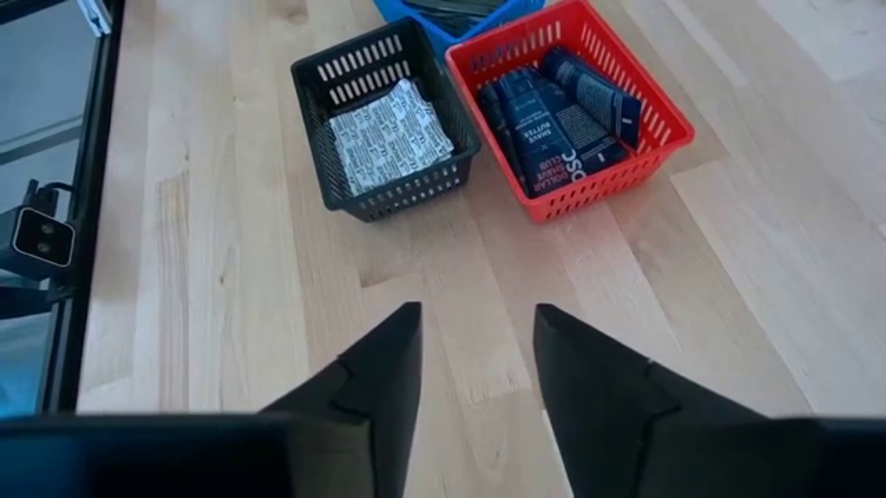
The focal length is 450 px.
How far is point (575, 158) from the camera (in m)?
0.31
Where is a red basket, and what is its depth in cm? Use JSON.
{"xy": [568, 25], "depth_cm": 34.4}
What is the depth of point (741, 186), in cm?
30.6
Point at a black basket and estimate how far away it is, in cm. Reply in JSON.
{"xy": [346, 75], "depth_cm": 38.4}
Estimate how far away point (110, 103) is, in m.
0.49
